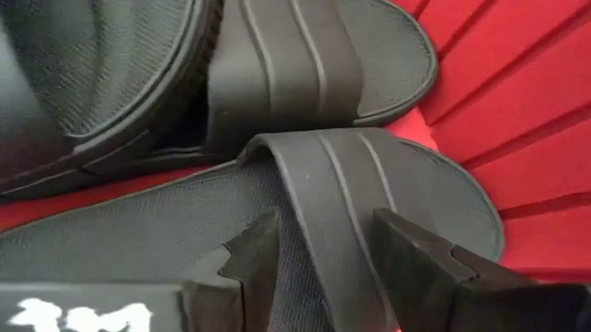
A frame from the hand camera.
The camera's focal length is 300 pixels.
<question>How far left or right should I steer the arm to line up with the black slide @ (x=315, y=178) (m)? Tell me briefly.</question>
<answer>Best guess: 0.004 m left.</answer>
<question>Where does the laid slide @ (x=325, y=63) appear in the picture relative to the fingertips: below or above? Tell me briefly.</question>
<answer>The laid slide @ (x=325, y=63) appears above the fingertips in the picture.</answer>
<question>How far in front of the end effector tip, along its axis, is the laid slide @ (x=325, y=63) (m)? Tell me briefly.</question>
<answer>Roughly 0.052 m ahead of the tips.</answer>
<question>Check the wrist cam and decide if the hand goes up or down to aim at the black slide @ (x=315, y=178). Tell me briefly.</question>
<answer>That's a move up.</answer>
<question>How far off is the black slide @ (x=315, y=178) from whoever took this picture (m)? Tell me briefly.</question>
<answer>Close to 0.106 m.</answer>
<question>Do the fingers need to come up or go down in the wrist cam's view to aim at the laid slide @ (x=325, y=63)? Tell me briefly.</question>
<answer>The answer is up.</answer>
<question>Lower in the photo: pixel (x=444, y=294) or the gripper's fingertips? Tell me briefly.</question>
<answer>In the photo, pixel (x=444, y=294) appears lower than the gripper's fingertips.</answer>
